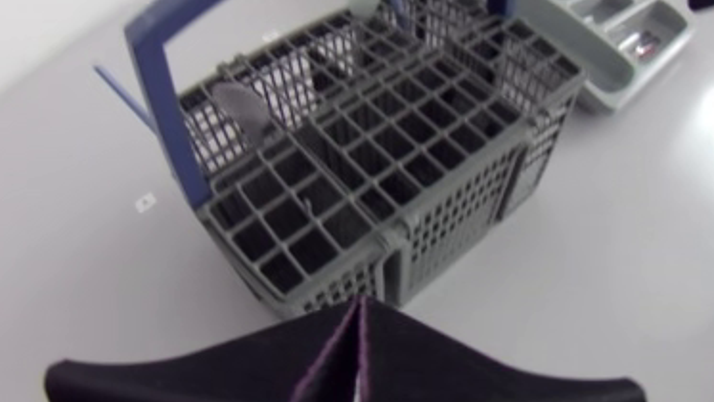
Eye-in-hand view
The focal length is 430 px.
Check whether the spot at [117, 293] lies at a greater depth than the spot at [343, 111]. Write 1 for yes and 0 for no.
1
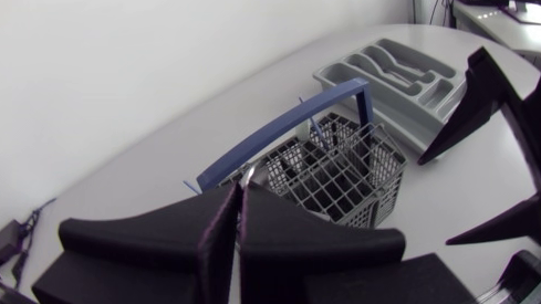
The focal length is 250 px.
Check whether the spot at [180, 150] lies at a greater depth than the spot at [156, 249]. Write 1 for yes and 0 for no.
1
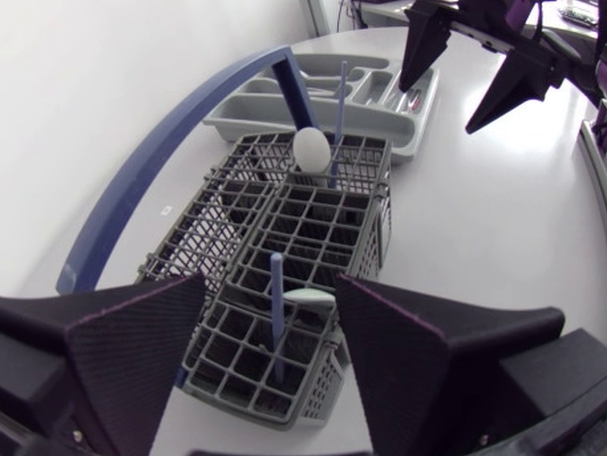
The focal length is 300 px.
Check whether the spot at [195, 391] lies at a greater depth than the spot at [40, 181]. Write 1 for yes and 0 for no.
0
